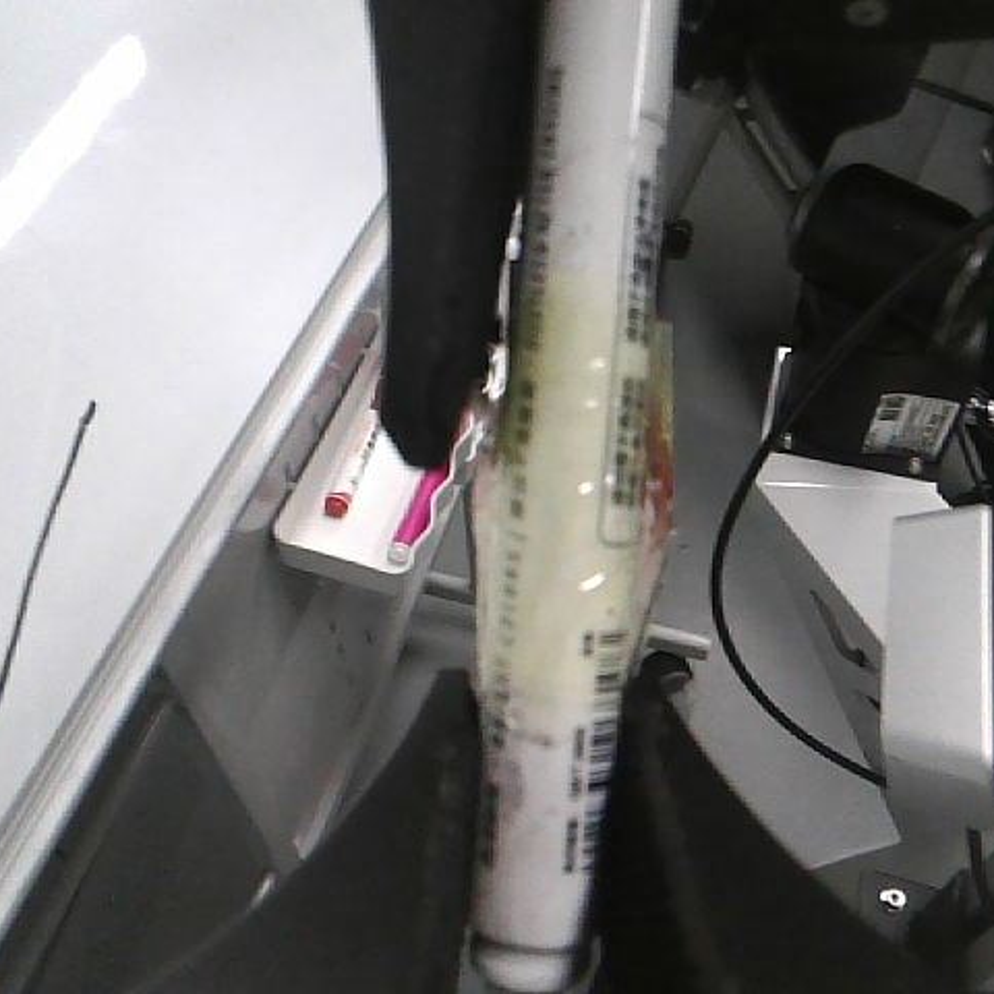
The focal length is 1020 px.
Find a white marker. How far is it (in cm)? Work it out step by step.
Position in the image: (560, 495)
Opposite edges: (476, 490), (646, 498)
Span in pixels = sqrt((646 - 476)^2 + (498 - 490)^2) = 170 px
Physical span: about 1.6 cm
Depth = focal length * physical span / span in pixels = 1020 * 1.6 / 170 = 9.6 cm
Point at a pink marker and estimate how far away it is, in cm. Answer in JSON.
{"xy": [417, 516], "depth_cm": 61.2}
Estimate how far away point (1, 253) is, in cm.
38.3
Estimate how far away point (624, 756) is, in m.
0.094
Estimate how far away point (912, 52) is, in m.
0.152
